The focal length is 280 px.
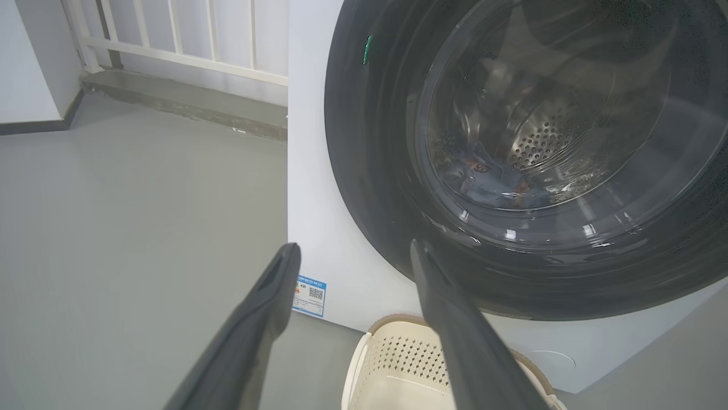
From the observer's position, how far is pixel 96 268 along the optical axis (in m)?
0.549

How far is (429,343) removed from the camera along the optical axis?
436mm

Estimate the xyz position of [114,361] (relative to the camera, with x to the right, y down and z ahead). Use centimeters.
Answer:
(-40.7, 26.5, 42.6)

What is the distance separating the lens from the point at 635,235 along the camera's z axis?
0.295 meters

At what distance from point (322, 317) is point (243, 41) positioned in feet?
2.826

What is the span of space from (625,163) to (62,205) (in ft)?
3.680

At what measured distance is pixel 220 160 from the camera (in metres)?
0.864

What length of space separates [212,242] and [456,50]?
0.648m

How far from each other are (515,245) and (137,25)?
128.1cm

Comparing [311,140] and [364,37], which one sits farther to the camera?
[311,140]

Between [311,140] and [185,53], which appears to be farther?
[185,53]

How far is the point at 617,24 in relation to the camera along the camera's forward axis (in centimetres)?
22.8

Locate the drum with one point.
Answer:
(546, 136)

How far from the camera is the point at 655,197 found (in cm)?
28.7

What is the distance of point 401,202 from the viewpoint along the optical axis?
1.082 ft

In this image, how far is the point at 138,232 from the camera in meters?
0.637

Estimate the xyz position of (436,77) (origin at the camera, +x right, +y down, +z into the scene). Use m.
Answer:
(0.074, -0.124, 0.278)

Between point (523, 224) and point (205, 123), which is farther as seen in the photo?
point (205, 123)
